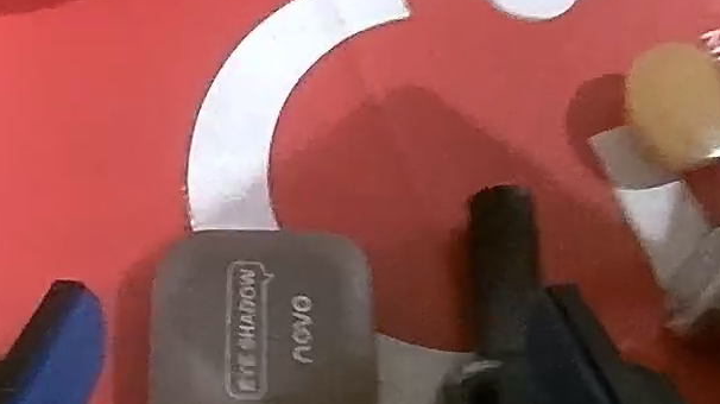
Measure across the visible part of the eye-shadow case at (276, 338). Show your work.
Real size ≈ 4.8 cm
Endpoints: (147, 340), (375, 338)
Apparent size = √((375 - 147)² + (340 - 338)²) = 228 px
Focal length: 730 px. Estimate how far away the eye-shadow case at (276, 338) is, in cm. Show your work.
Distance = focal length × real size / apparent size = 730 × 4.8 / 228 = 15.4 cm
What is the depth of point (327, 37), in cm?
20.9
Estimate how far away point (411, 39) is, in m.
0.210
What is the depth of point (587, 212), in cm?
18.4
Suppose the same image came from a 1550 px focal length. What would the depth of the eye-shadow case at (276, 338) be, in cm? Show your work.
Distance = focal length × real size / apparent size = 1550 × 4.8 / 228 = 32.6 cm
